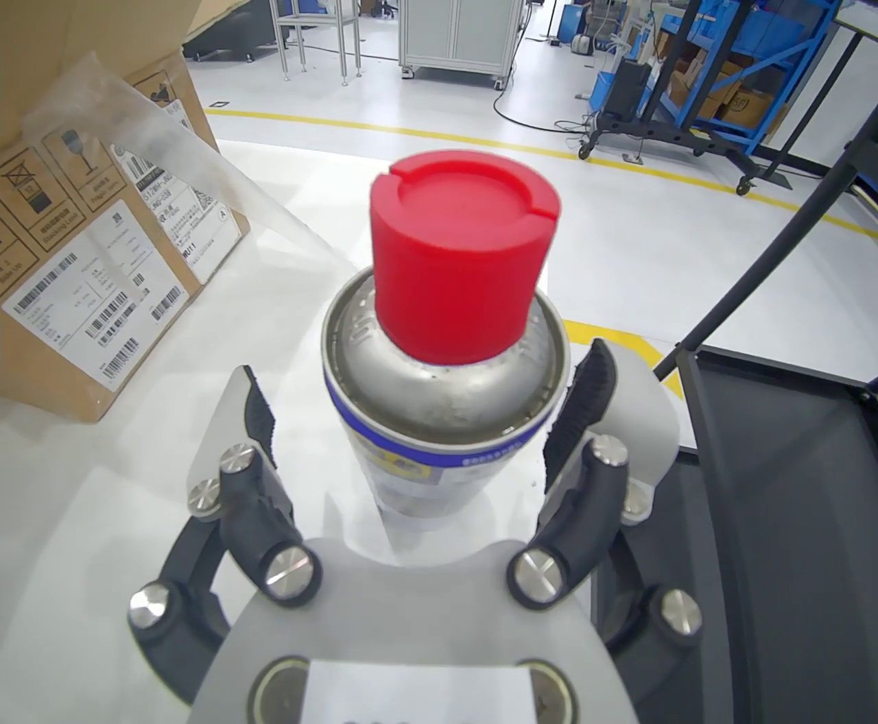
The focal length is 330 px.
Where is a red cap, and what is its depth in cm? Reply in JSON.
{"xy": [461, 225], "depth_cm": 5.3}
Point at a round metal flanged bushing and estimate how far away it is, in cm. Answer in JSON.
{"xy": [147, 607], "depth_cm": 5.9}
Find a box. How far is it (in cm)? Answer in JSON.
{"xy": [108, 245], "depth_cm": 20.5}
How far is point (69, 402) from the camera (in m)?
0.202
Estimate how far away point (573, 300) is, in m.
1.286
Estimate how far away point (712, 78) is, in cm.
184.8
